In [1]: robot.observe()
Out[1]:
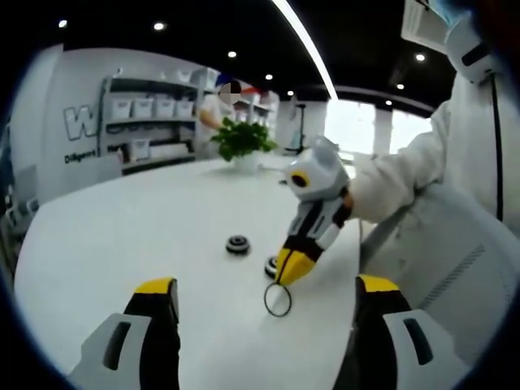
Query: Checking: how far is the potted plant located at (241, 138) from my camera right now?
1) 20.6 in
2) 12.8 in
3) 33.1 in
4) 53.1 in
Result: 3)
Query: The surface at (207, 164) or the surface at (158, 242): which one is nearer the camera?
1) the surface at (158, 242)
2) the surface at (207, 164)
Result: 1)
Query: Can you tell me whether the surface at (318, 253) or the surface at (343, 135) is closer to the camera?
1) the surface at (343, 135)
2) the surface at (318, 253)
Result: 2)
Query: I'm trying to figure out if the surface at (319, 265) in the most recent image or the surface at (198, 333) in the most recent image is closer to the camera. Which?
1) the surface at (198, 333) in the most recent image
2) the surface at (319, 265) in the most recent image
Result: 1)
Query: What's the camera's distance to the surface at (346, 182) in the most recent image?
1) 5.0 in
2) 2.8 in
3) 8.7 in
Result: 3)
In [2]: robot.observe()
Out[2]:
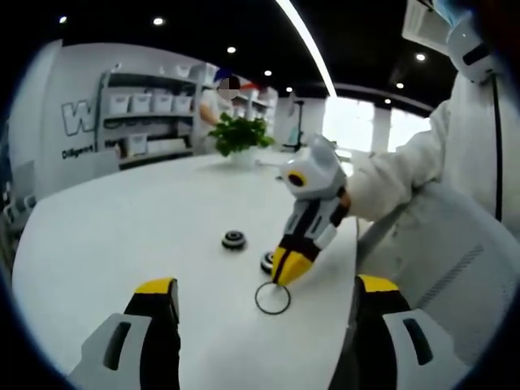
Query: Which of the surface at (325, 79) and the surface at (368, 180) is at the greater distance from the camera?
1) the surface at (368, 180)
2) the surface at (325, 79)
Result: 2)
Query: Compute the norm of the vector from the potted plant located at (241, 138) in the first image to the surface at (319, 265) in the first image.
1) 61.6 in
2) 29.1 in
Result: 2)
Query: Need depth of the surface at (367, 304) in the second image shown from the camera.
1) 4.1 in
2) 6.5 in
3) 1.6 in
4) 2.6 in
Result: 4)
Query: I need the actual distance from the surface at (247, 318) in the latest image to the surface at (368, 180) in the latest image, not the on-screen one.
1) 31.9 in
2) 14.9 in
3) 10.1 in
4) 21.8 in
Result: 3)
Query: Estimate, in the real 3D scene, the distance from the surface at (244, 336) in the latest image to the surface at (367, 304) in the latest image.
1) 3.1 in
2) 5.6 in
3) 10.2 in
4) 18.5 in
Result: 2)
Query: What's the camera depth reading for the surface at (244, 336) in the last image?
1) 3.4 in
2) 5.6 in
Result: 2)
